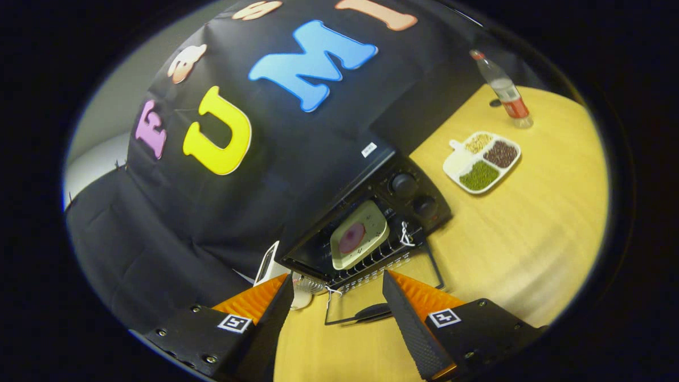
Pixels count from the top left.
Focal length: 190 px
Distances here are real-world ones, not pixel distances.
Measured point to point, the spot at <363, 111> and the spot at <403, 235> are 14.4 inches apart.
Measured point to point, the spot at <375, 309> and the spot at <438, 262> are 5.6 inches apart.
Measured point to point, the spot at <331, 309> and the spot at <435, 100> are 27.4 inches apart.
